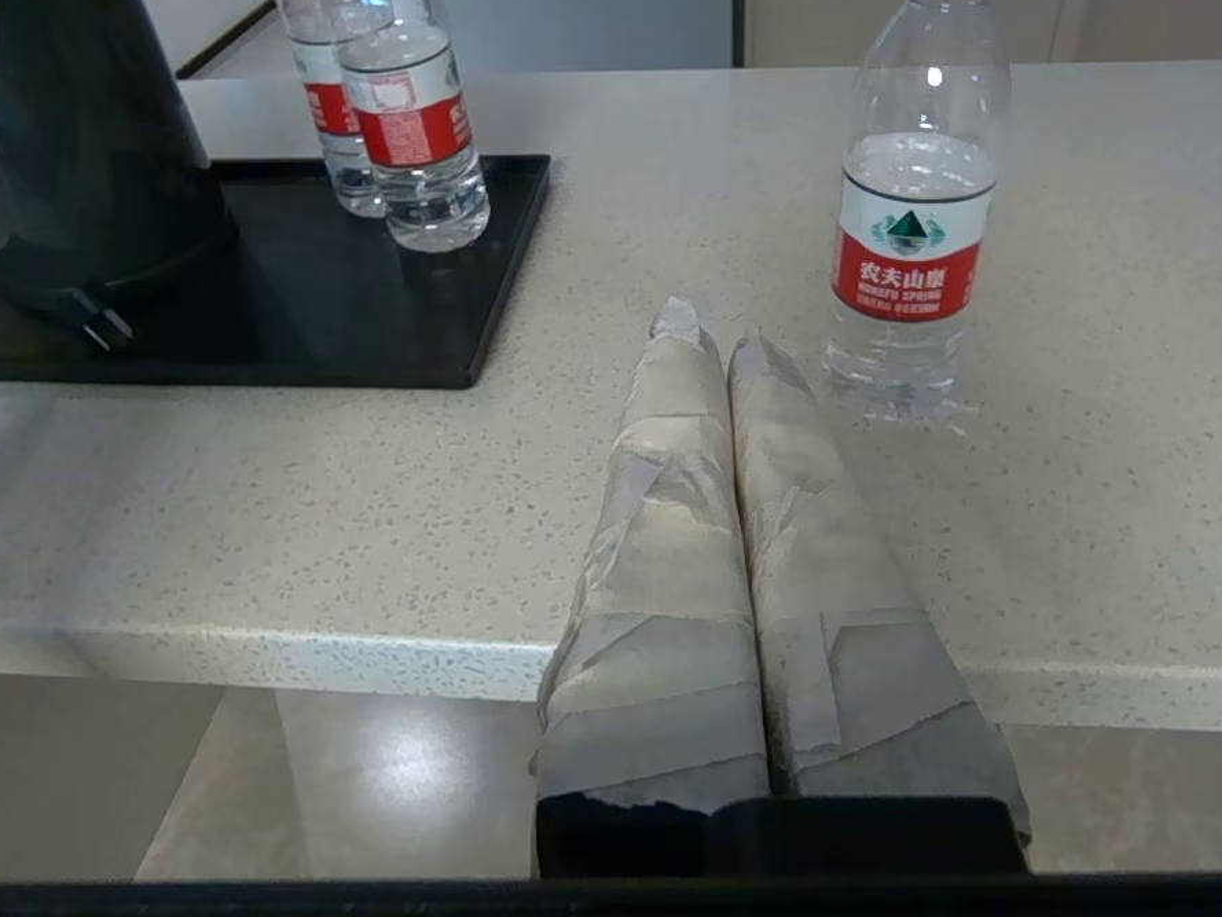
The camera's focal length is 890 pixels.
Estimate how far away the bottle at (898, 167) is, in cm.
34.1
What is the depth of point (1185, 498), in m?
0.38
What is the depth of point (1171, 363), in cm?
44.2
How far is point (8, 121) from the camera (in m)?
0.46
